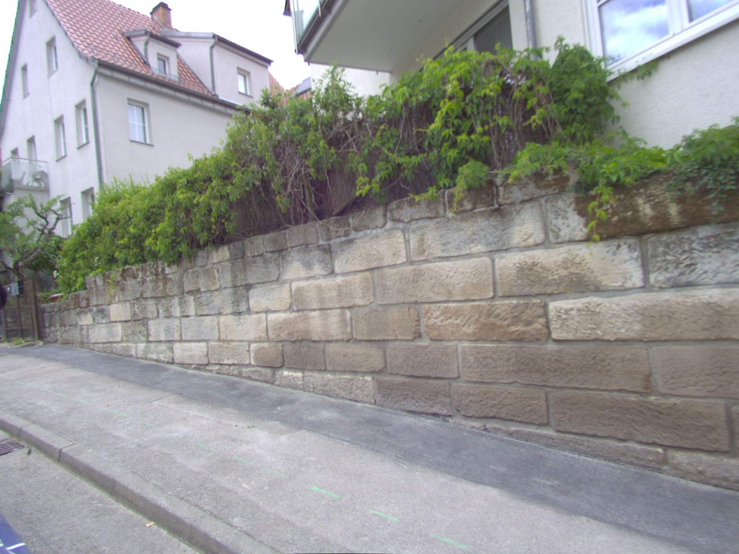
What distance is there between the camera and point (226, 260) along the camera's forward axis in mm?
5701

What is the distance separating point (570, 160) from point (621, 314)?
1.03m

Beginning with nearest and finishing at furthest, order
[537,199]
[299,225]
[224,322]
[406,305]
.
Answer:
[537,199]
[406,305]
[299,225]
[224,322]

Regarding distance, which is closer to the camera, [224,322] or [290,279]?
[290,279]

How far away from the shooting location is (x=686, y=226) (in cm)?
278

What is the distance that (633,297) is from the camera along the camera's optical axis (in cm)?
293

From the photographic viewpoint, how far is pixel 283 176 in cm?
528

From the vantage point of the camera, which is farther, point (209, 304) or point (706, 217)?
point (209, 304)

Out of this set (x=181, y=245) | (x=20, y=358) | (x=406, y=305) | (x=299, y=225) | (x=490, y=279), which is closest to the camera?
(x=490, y=279)

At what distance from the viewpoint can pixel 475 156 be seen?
3.86 meters

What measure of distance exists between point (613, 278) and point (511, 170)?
3.27 ft

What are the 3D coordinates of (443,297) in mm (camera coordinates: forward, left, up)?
(3823, -601, -159)

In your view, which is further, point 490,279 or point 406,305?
point 406,305

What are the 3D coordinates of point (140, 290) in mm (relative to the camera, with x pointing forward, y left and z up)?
(6935, 3545, -198)

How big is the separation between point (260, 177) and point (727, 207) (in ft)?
13.4

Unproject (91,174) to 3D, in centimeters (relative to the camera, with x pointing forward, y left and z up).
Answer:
(1403, 874, 313)

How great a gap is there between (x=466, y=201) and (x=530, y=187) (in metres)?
0.50

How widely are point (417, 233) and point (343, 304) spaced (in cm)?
106

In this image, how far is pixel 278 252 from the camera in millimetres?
5097

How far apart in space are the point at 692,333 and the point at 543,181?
1267 mm

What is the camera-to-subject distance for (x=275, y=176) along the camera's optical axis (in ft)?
18.3

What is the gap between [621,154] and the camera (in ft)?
10.0

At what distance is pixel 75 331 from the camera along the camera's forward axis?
8.43m
